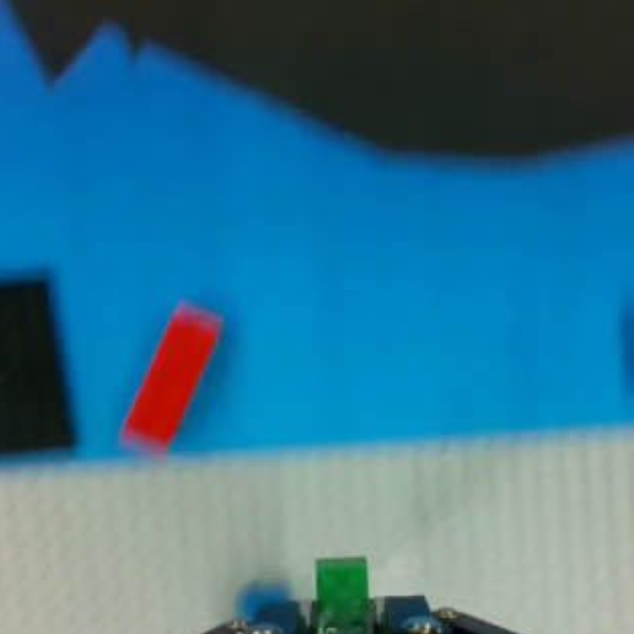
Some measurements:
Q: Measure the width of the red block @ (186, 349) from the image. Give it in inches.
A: 0.6 inches
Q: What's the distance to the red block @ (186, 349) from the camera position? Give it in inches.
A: 11.7 inches
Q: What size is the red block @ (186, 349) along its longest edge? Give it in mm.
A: 49 millimetres
